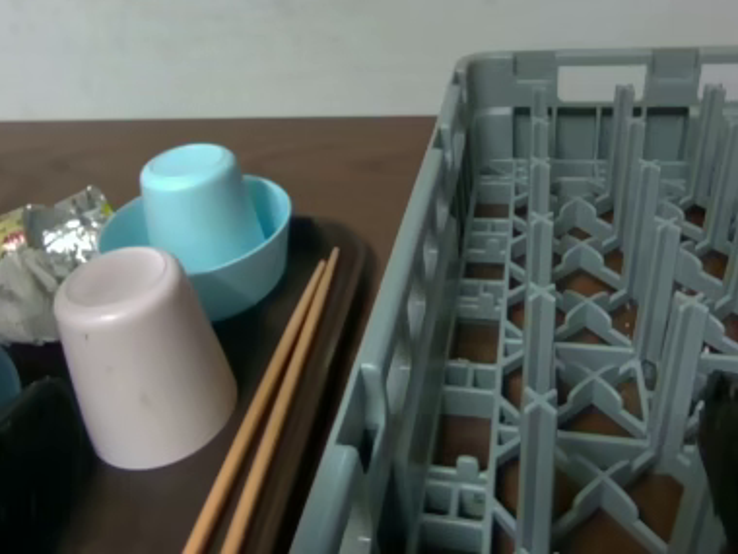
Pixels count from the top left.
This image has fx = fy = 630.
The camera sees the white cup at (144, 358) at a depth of 26 centimeters.
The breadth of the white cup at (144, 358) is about 6 centimeters.
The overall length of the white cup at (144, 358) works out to 10 centimeters.
